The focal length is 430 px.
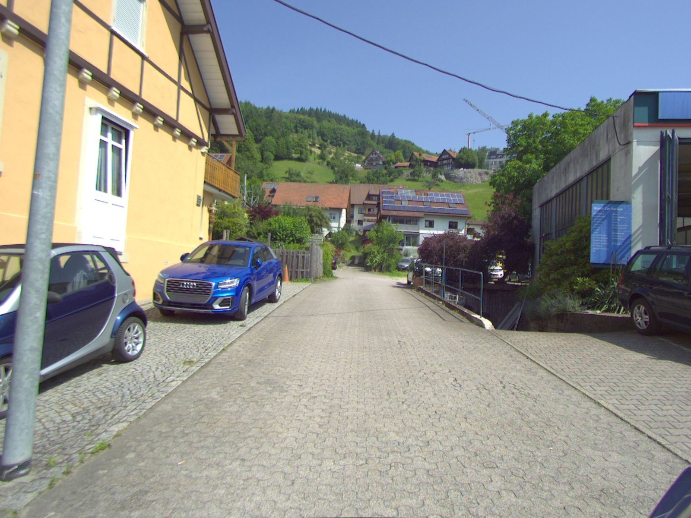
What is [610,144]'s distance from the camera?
11.7 meters

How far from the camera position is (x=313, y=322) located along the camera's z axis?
8.75 m

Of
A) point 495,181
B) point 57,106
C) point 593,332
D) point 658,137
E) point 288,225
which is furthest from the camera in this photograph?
point 495,181

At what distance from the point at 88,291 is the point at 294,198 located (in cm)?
7284

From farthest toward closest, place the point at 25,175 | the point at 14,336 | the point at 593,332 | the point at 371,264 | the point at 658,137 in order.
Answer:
the point at 371,264
the point at 658,137
the point at 593,332
the point at 25,175
the point at 14,336

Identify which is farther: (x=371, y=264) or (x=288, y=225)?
(x=371, y=264)

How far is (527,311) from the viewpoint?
1166 centimetres

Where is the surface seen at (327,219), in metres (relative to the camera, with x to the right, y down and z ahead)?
(-2.84, -6.00, 67.13)

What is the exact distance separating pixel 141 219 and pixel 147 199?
0.49 m

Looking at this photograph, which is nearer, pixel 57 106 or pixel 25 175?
pixel 57 106

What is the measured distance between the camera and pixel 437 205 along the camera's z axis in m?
71.9

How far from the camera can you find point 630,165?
10.4m

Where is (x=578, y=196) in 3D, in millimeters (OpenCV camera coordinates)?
(7950, -2063, 14353)

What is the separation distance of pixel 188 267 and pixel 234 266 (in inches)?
34.9

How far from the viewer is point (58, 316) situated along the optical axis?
15.0 ft

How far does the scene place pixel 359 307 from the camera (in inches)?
437

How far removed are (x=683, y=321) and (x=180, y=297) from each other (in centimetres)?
842

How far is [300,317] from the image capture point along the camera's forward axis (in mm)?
9374

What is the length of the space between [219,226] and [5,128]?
20.8 meters

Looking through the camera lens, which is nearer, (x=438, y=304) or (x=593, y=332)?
(x=593, y=332)

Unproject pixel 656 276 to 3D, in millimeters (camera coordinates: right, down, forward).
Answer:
(5275, 286, 7125)

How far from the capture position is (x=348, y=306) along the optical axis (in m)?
11.3

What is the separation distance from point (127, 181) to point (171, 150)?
210 centimetres
